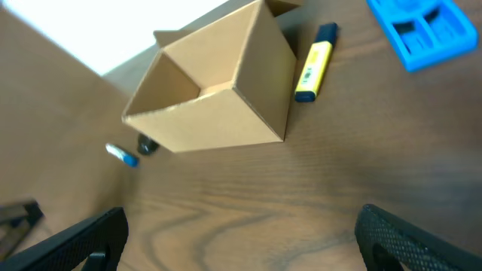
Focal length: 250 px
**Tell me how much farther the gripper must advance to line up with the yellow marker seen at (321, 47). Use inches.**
around 9.6 in

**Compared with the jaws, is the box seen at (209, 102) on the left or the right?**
left

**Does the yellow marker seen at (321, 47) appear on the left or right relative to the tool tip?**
right

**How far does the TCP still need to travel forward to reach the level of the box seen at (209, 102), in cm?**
around 15.3 cm

